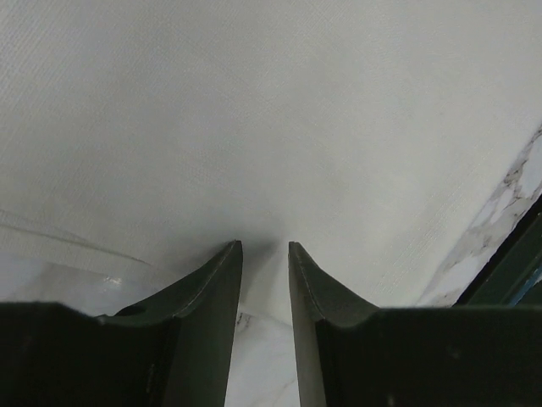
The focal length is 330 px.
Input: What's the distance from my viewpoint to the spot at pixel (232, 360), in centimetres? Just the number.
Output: 18.1
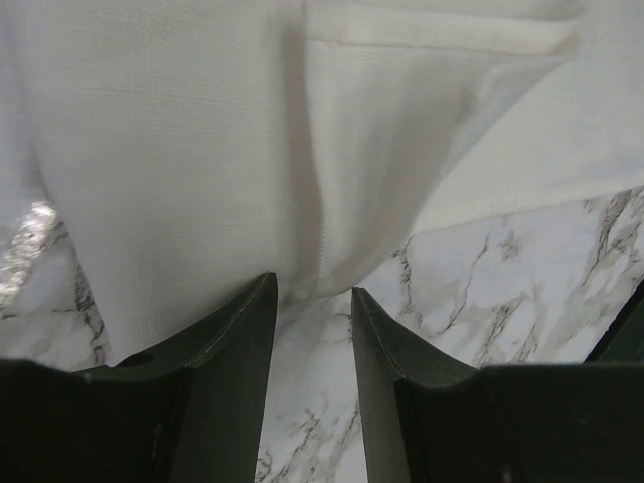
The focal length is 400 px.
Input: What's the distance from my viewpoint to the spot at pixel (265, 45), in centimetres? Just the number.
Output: 13.0
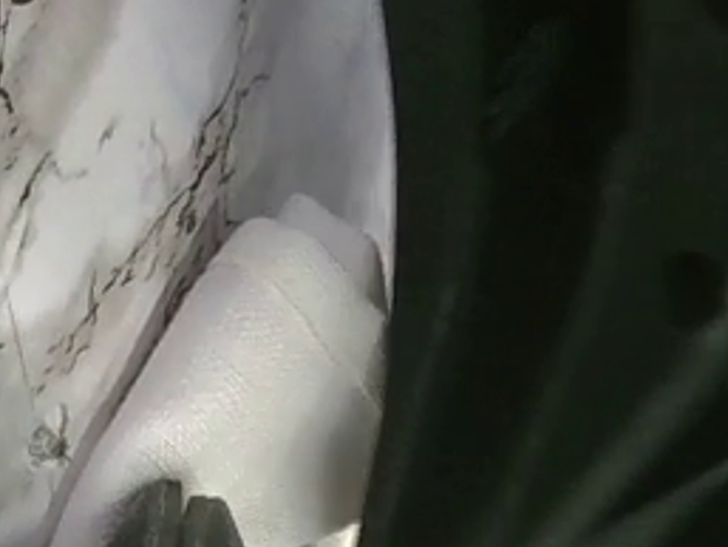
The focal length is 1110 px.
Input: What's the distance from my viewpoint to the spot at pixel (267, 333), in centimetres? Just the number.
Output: 15.8
